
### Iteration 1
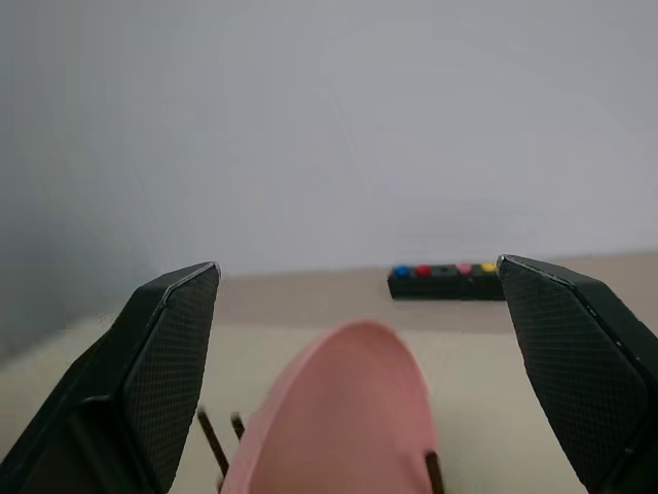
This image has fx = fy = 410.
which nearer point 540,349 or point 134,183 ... point 540,349
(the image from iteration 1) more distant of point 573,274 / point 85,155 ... point 85,155

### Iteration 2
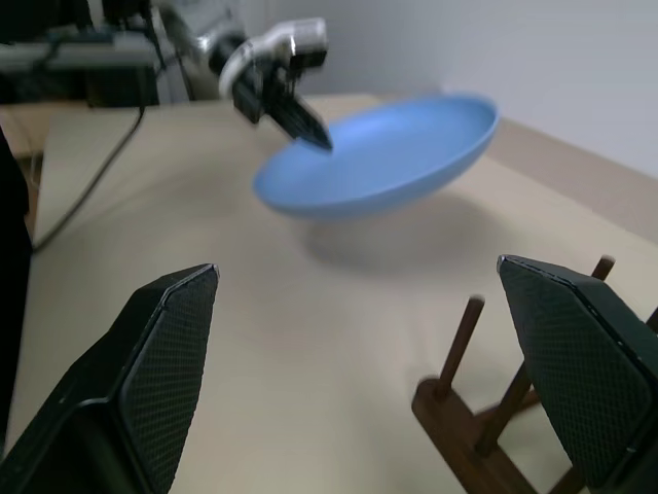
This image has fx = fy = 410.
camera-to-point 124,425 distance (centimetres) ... 5.7
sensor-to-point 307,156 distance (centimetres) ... 41.6

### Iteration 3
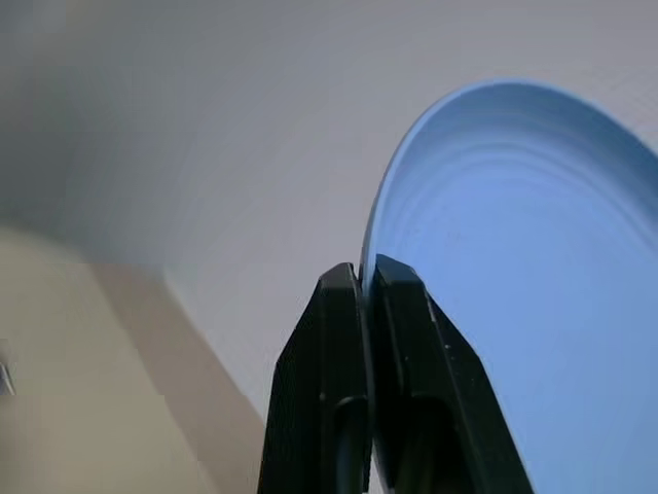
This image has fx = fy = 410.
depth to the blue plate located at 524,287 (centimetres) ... 13.9
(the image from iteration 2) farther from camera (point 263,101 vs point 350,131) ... point 350,131
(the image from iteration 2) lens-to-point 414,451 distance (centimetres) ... 23.2
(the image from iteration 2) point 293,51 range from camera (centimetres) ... 35.0
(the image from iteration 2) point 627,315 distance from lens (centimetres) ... 6.7
